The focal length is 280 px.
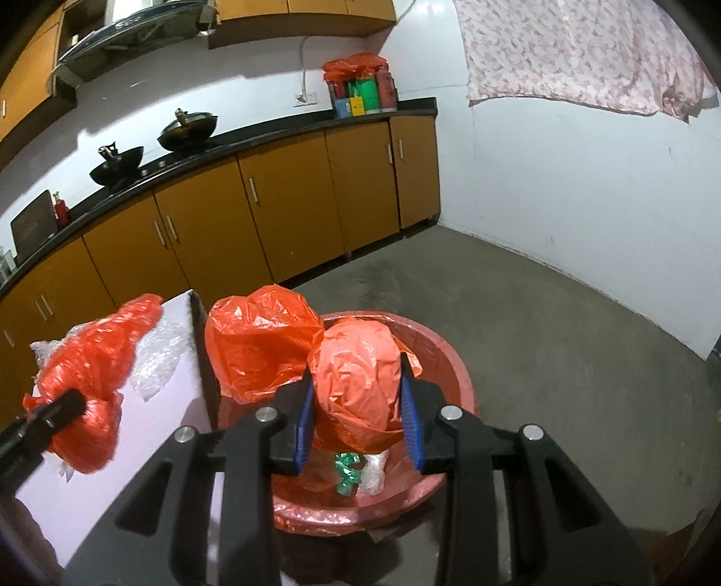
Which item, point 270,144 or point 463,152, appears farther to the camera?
point 463,152

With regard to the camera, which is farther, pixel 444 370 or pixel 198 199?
pixel 198 199

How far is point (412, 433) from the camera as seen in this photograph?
0.076 meters

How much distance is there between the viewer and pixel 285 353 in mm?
122

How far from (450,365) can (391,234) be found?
4.511ft

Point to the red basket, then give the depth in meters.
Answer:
(455, 374), 0.274 meters

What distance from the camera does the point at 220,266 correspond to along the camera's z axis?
1115mm

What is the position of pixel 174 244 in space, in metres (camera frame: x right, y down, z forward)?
(-0.766, -0.207, 0.952)

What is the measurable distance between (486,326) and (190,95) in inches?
76.15

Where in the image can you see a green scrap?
[347, 469]

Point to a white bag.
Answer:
(374, 467)

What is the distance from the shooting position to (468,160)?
136.0cm

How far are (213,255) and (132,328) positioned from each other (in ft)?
3.429

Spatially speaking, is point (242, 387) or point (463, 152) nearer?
point (242, 387)

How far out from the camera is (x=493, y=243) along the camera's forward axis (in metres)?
1.491

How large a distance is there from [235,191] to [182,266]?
392 mm

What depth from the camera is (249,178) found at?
1.029 metres

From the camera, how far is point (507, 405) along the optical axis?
0.702 meters

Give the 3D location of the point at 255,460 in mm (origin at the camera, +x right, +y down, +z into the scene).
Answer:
(-26, 41, 56)

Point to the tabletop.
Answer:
(149, 428)

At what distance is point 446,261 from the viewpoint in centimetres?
140.4
